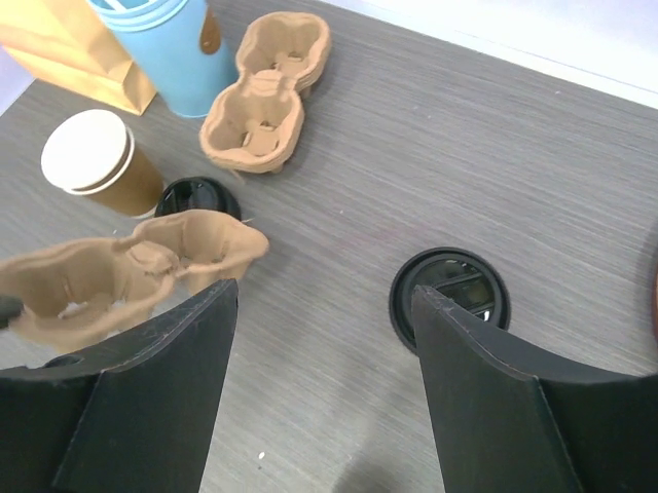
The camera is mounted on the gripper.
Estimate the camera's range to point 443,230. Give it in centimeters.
41.7 centimeters.

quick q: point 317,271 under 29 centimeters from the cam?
No.

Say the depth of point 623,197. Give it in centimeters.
40.1 centimeters.

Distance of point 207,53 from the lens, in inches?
17.8 inches.

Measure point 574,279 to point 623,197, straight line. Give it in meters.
0.104 meters.

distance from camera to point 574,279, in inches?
15.0 inches.

